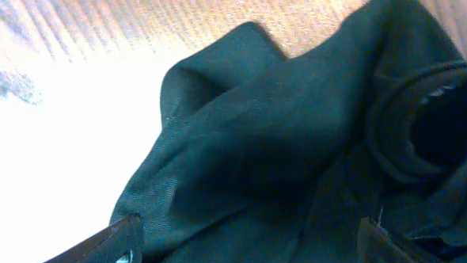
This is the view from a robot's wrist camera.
* **the black garment seen at (261, 178) forward separation from the jaw tips along the tool axis:** 5 centimetres
